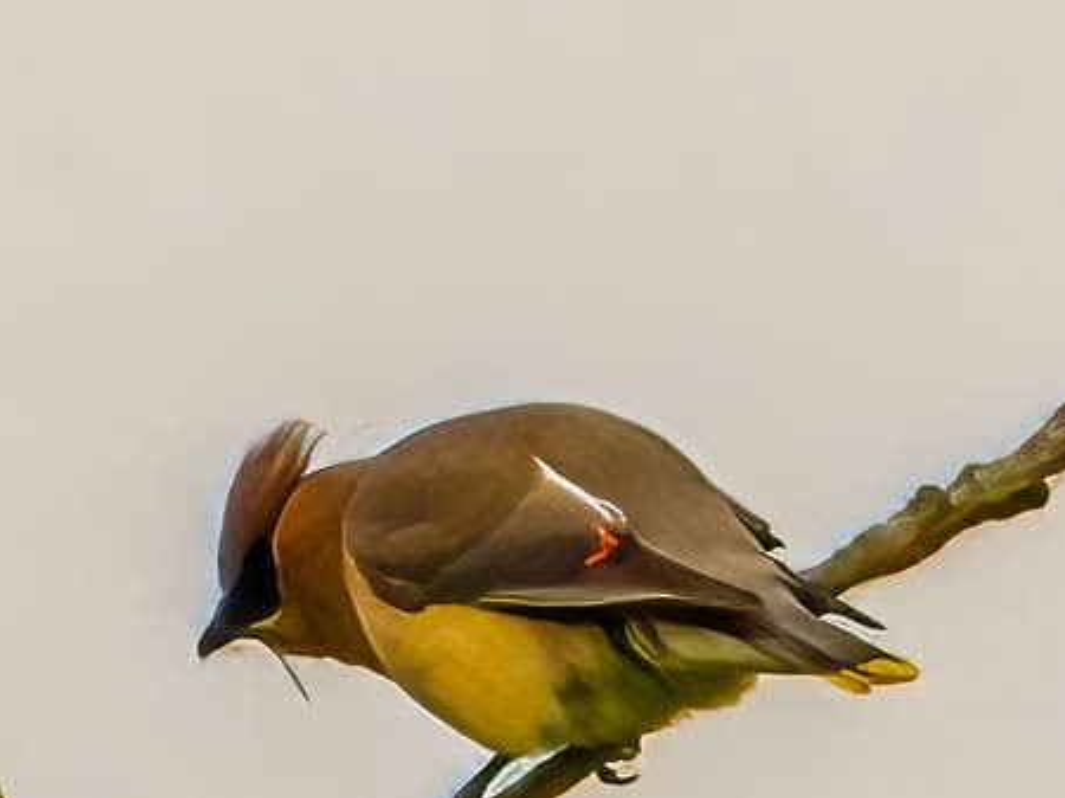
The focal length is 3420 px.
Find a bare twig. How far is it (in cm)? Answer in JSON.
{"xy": [571, 766], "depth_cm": 70.4}
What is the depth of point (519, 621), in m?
0.681
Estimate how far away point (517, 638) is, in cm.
68.2
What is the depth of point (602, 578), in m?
0.652
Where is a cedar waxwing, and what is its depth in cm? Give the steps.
Pixel: (526, 576)
Endpoints: (228, 533), (909, 668)
Size in the image = sqrt((909 - 228)**2 + (668 - 533)**2) = 694 px
Physical size ~ 13.8 cm
Depth = focal length * physical size / size in the image = 3420 * 13.8 / 694 = 68.0 cm
